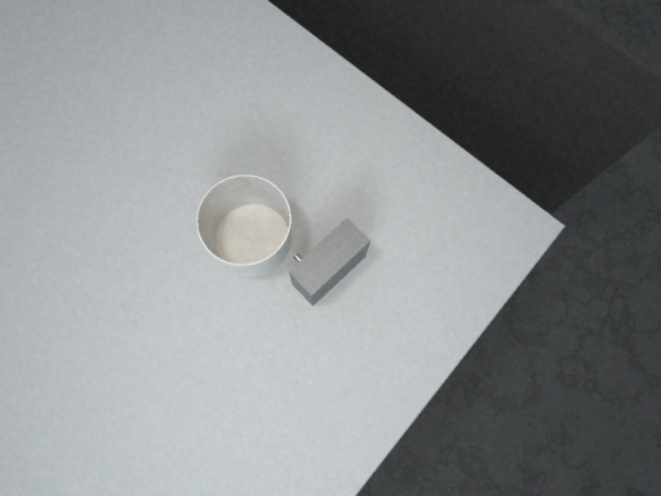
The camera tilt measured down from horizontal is 76°.
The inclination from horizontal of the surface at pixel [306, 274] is 0°.
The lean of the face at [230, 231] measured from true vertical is 90°.
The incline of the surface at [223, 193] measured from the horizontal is 88°.
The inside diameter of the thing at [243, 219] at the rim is 13 cm.
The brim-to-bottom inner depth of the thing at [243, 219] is 12 cm.
